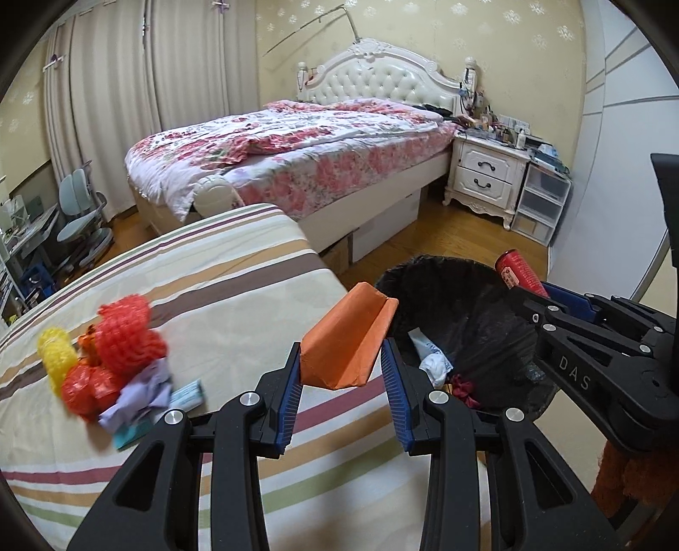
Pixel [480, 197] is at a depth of 1.51 metres.
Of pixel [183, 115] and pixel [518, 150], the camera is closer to pixel [518, 150].
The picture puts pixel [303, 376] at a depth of 0.10 metres.
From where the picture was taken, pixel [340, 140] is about 0.80 metres away.
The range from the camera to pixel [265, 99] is 2.48 metres.
